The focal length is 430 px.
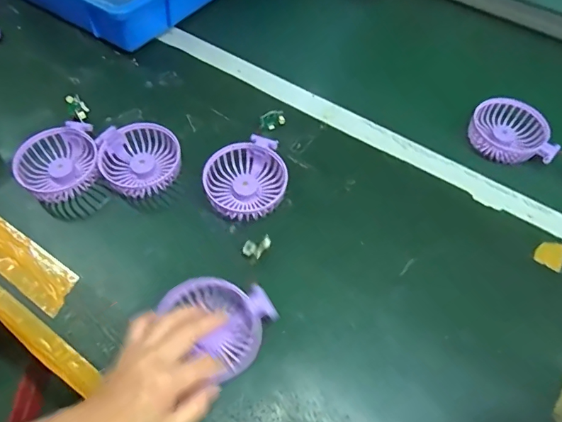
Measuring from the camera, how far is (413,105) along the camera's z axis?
899 mm

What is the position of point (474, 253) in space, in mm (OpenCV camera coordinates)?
(200, 44, 457)

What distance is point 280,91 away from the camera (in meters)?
0.58

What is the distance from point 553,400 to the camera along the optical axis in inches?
14.91

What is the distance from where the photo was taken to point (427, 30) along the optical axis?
2.722ft

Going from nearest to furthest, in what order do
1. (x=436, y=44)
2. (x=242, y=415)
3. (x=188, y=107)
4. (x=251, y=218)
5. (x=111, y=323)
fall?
1. (x=242, y=415)
2. (x=111, y=323)
3. (x=251, y=218)
4. (x=188, y=107)
5. (x=436, y=44)

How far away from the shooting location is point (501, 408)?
14.66 inches

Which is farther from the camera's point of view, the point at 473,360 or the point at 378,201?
the point at 378,201

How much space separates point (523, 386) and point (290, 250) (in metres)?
0.24

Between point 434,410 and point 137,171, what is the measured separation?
0.38 m

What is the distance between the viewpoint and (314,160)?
0.52 metres

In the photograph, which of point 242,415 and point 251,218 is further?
point 251,218

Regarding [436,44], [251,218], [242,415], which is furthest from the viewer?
[436,44]

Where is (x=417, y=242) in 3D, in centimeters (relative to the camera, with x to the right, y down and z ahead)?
(14.3, 3.4, 46.3)

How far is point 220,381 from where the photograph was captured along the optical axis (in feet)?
1.16

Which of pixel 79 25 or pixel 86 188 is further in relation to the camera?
pixel 79 25

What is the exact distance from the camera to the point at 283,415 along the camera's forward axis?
37.2cm

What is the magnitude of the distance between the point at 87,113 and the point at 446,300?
476 millimetres

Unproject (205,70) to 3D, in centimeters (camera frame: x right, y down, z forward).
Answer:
(-10.4, -19.0, 58.2)

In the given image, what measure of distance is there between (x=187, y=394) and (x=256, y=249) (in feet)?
0.51

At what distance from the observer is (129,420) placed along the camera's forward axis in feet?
1.03

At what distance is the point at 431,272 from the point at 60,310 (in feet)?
1.23

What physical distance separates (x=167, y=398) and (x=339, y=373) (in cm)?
15.8
